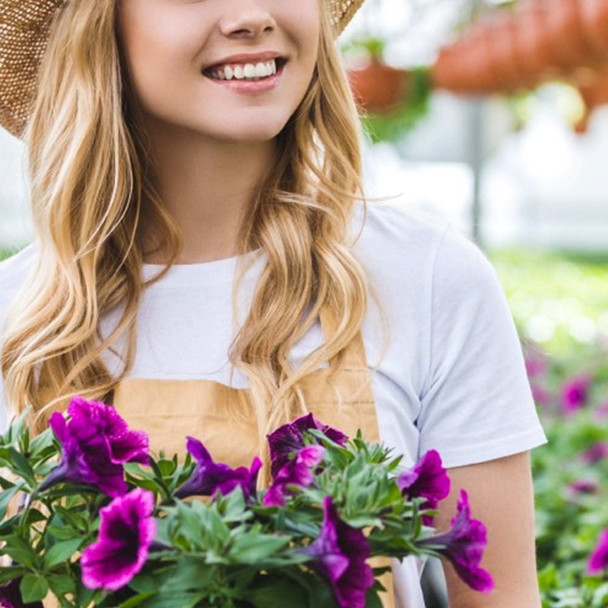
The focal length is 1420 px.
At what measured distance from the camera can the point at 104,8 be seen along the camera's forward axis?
1679mm

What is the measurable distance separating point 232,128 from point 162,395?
303 mm

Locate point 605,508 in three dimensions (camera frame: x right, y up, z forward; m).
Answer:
(0.64, -0.43, 3.01)

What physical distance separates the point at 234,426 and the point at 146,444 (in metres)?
0.38

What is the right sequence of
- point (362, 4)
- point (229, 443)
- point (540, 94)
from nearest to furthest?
point (229, 443) → point (362, 4) → point (540, 94)

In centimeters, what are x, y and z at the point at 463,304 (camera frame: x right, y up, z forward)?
(18, 0, 156)

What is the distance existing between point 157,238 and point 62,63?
25 centimetres

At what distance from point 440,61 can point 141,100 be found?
593 cm

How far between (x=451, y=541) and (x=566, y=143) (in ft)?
69.6

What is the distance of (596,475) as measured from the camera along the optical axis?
3643 mm

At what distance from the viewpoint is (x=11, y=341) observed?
5.45 ft

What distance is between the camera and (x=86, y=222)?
1.74 metres

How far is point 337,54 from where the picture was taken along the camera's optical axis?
1784 mm

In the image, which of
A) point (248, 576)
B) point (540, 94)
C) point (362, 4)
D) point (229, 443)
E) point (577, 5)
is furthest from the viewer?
point (540, 94)

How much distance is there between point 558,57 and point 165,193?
118 inches

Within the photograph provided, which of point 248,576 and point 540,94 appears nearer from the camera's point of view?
point 248,576

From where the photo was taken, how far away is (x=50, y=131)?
70.2 inches

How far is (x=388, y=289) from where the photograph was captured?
5.30 feet

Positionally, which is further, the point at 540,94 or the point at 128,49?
the point at 540,94

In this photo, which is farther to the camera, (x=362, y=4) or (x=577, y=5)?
(x=577, y=5)

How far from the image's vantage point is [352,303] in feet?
5.25

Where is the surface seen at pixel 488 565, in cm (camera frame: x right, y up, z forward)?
(19, -27, 150)

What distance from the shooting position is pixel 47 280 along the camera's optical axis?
1.71 metres
